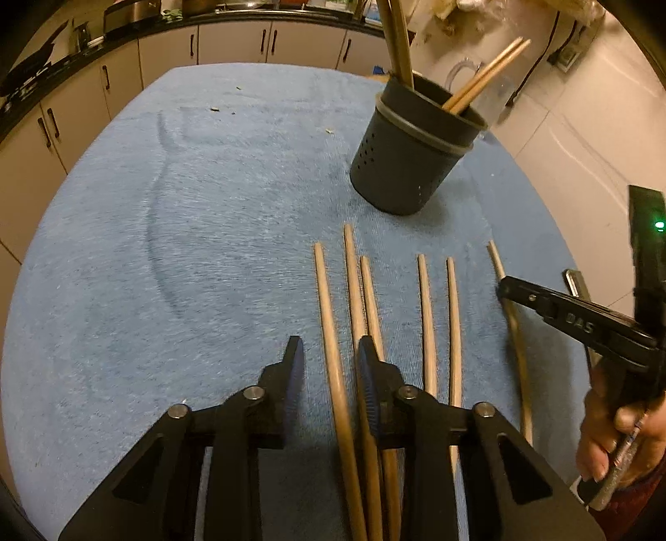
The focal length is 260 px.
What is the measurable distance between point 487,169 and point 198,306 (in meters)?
0.408

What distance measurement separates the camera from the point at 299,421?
0.382 feet

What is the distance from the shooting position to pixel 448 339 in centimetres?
16.0

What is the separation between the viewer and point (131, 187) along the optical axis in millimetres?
157

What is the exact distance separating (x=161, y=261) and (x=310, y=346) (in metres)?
0.109

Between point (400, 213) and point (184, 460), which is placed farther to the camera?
point (400, 213)

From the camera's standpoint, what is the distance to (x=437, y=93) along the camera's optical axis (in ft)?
0.523

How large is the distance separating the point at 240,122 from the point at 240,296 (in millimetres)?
202

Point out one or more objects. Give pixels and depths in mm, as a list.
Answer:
- blue towel (187, 250): 147 mm
- dark grey perforated holder (408, 158): 158 mm

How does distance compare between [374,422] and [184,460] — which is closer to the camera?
[184,460]

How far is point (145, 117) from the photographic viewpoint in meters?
0.207

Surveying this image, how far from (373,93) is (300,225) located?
0.339m

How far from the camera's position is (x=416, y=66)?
0.871m

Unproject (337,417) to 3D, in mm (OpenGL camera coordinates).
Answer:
(3, -73, -121)

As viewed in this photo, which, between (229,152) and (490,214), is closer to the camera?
(229,152)

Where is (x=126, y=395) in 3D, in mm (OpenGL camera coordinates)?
(-112, -65, -96)

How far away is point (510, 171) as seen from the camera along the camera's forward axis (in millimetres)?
351

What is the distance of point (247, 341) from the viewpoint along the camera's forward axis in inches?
5.15
